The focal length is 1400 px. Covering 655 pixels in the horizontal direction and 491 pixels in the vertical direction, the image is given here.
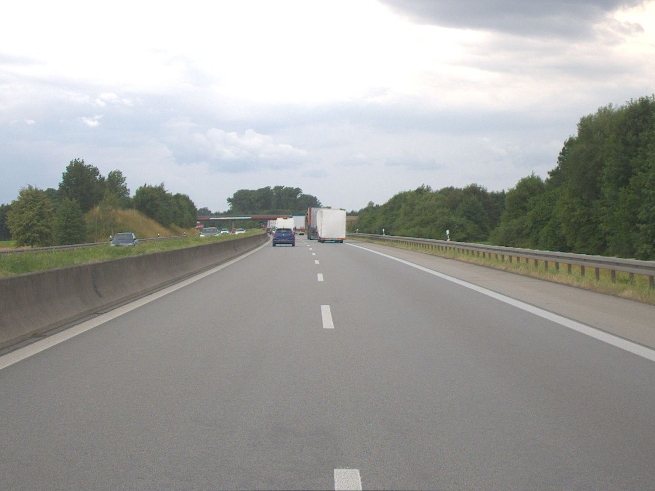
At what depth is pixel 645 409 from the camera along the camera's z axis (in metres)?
11.7

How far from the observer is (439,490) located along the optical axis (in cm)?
809

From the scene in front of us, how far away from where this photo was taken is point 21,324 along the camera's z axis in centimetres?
1773

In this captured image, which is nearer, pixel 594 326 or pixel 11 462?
pixel 11 462

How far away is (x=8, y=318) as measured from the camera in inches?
684

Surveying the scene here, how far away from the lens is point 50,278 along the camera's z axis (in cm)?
2046

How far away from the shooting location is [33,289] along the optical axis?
1901 cm

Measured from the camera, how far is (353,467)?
8.87 meters

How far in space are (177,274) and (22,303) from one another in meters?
17.7

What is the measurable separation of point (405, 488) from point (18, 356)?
881 cm

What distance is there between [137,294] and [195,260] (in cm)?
1437

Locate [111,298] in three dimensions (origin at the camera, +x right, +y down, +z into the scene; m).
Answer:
(-3.85, 0.94, 25.05)

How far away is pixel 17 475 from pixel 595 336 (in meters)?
11.8

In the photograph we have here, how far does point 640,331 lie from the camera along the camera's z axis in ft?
65.3

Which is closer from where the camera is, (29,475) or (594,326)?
(29,475)

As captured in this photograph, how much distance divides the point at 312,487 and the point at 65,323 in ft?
41.0

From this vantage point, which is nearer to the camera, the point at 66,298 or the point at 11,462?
the point at 11,462

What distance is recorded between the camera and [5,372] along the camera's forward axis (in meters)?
14.3

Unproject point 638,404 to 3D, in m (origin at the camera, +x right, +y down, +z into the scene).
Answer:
(2.64, 1.34, 11.96)

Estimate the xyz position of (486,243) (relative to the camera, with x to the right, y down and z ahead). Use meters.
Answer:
(6.90, -0.10, 60.78)

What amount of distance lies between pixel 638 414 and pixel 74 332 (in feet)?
32.8
